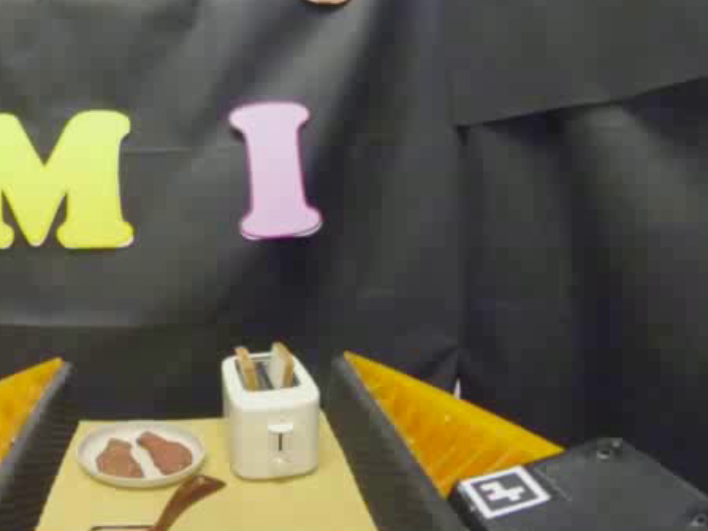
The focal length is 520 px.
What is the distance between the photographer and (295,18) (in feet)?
3.314

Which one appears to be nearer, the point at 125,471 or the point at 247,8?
the point at 125,471

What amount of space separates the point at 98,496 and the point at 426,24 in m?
1.301

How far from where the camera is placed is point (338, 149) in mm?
1066

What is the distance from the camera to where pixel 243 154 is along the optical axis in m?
0.991

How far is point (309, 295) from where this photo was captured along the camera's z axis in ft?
3.576

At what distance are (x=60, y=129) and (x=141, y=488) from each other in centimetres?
78.2

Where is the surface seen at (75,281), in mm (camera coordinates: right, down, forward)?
(-543, 53, 895)

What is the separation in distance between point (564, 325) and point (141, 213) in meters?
0.896

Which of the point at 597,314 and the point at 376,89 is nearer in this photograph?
the point at 597,314

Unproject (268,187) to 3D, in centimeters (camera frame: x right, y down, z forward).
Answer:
(-17.4, -17.9, 101.2)

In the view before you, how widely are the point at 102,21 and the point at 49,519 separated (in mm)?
1058

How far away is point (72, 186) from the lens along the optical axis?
872 mm

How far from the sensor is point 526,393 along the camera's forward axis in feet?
3.451

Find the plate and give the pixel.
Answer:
[141, 455]

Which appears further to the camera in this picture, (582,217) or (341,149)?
(341,149)

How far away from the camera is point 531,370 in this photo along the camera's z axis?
1041mm

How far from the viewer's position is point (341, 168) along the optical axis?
3.557 feet
